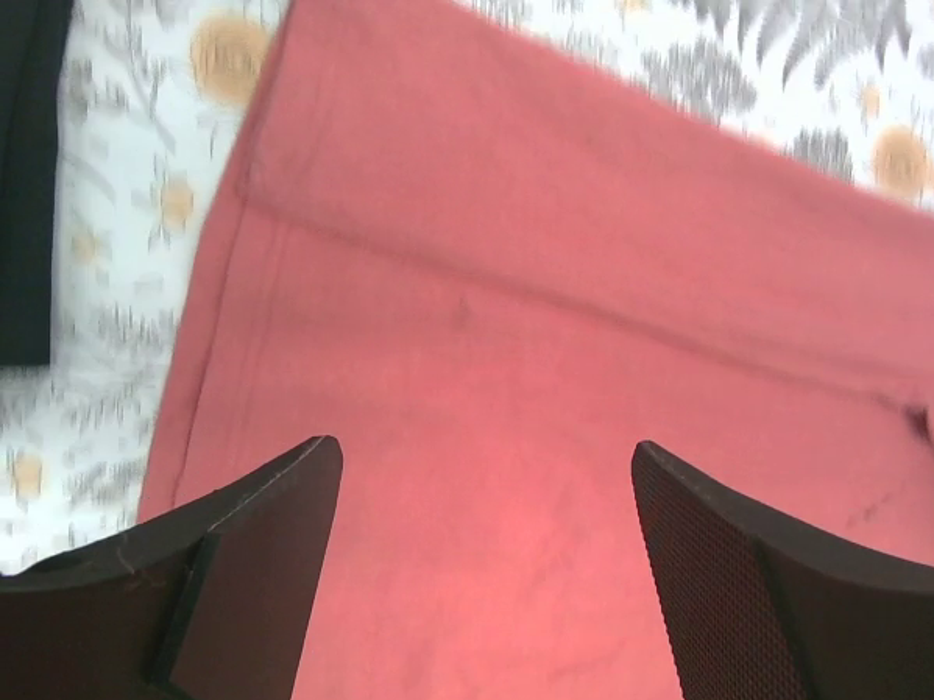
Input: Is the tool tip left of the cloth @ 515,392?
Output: Yes.
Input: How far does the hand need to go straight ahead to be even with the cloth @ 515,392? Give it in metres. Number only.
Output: 0.107
